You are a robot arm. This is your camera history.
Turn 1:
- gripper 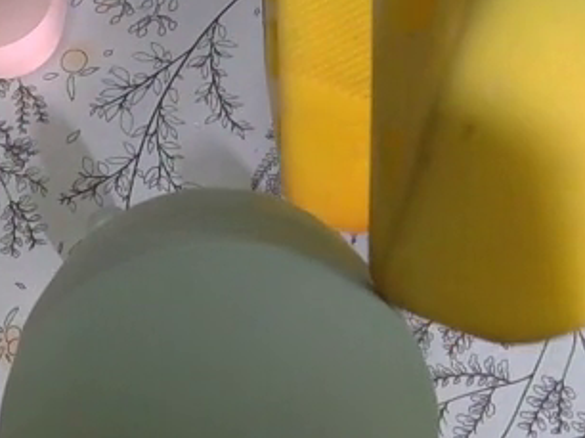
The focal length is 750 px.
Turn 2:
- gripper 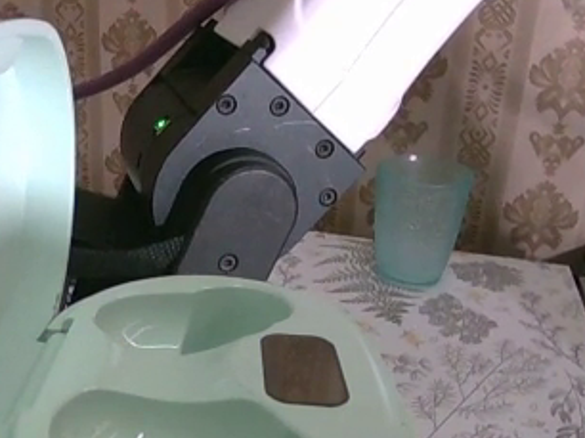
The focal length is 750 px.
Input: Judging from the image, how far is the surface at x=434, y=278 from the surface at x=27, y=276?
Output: 58.4 cm.
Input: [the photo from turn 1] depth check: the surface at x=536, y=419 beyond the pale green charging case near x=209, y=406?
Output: Yep.
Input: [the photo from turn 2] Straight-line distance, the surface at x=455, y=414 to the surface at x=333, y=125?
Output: 30.2 cm.
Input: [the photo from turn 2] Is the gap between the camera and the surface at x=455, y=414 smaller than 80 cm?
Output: Yep.
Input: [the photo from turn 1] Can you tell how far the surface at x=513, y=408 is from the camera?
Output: 22.2 cm.
